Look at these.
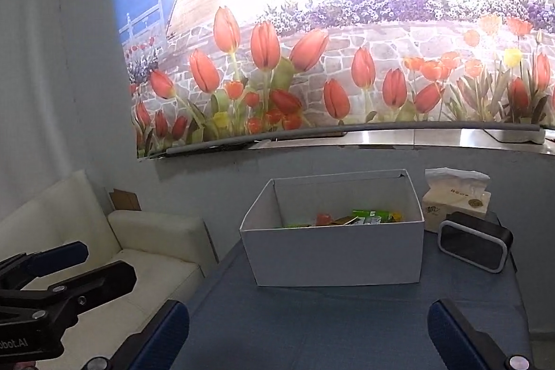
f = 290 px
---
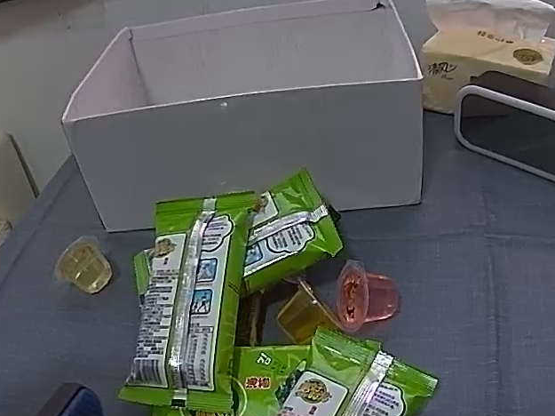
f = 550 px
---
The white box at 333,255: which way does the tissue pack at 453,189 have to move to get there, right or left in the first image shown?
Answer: Left
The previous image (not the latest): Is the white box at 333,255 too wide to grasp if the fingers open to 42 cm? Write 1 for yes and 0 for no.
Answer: 0
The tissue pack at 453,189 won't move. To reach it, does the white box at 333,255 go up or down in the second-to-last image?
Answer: Up
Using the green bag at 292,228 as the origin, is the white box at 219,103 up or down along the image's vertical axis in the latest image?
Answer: Up
